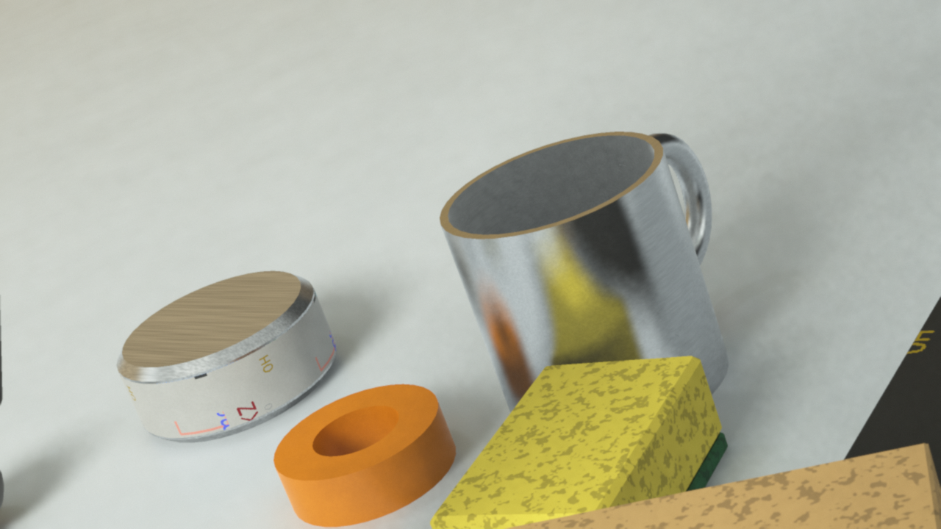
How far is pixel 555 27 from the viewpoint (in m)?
1.067

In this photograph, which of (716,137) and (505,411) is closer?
(505,411)

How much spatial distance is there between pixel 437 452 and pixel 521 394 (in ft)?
0.118

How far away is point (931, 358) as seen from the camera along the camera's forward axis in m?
0.493

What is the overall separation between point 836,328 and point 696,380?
87 millimetres

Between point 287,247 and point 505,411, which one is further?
point 287,247

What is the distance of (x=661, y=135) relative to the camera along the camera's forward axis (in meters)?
0.633

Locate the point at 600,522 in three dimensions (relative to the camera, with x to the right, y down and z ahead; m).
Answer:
(0.028, 0.055, 0.382)

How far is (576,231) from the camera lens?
56.0 centimetres

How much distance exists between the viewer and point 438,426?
60.9cm

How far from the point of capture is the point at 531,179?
0.632 meters

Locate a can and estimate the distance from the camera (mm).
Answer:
[227, 356], 682 mm

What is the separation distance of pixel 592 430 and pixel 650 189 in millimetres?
87

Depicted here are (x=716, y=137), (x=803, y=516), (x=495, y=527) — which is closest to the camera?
(x=803, y=516)

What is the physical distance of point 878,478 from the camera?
36.2 centimetres

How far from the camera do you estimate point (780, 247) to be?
684 millimetres

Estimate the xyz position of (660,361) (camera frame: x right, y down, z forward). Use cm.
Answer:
(5.9, 3.0, 55.4)

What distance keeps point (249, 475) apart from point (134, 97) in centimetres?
65.8
